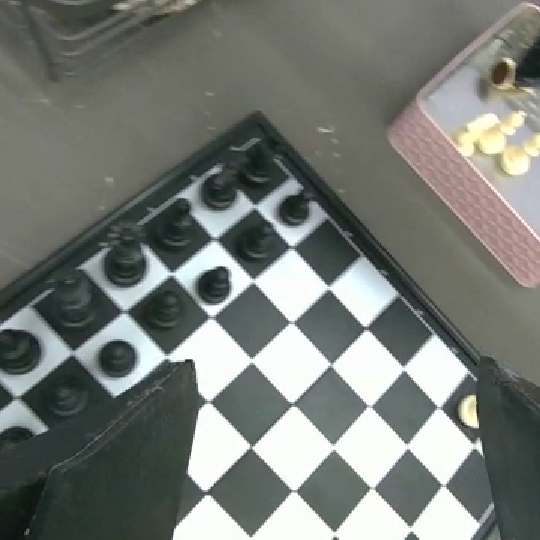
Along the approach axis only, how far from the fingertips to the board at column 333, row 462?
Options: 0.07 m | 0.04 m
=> 0.07 m
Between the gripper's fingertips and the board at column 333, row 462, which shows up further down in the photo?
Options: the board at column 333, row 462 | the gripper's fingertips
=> the board at column 333, row 462
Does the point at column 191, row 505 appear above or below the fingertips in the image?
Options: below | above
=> below
